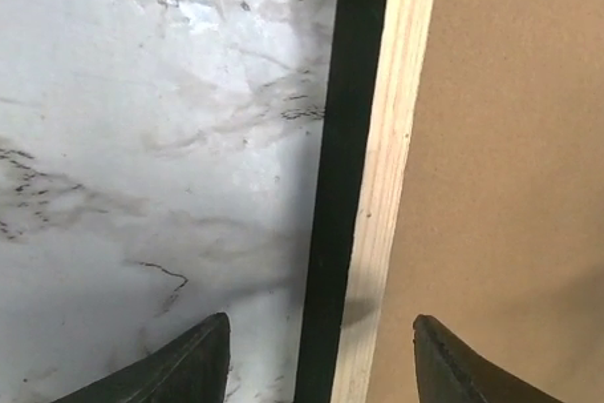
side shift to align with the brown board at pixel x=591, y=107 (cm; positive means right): 10.6
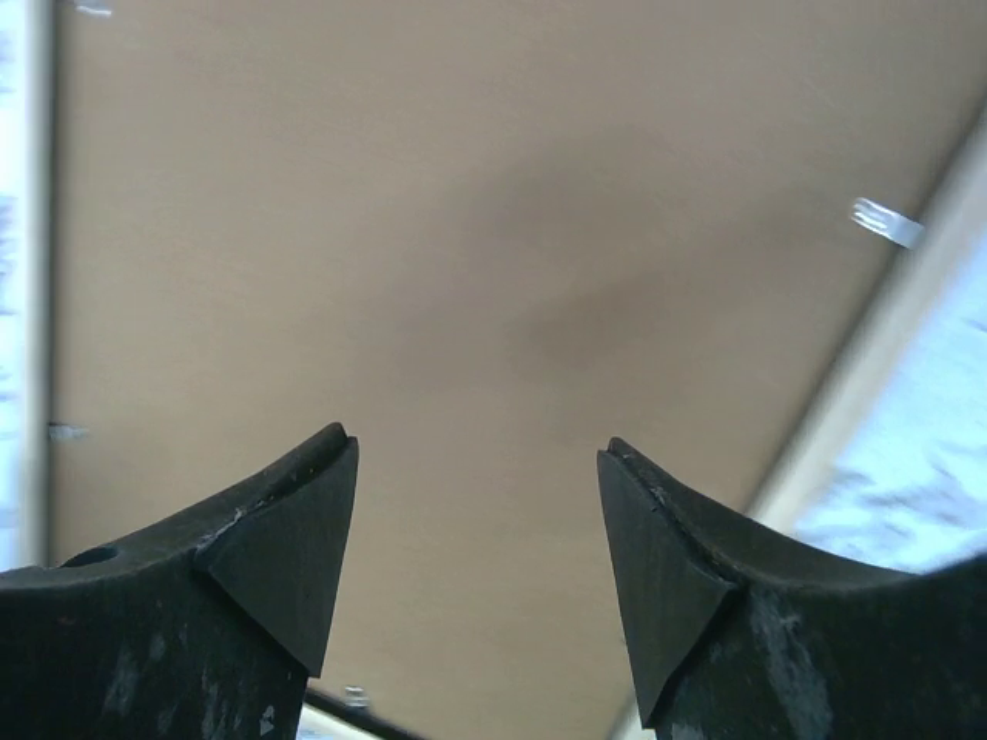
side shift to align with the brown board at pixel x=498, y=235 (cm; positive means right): 0.7
